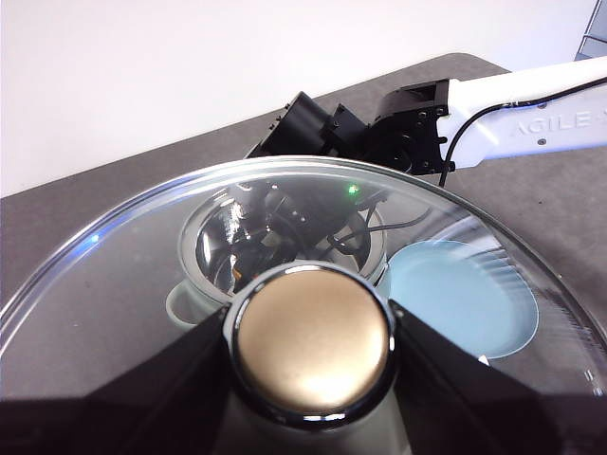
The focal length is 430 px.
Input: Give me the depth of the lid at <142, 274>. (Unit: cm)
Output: 21.3
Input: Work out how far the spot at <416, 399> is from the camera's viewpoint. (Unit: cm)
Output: 10.0
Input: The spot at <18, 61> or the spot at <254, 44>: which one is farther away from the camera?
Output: spot at <254, 44>
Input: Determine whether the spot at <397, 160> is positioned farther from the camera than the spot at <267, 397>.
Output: yes
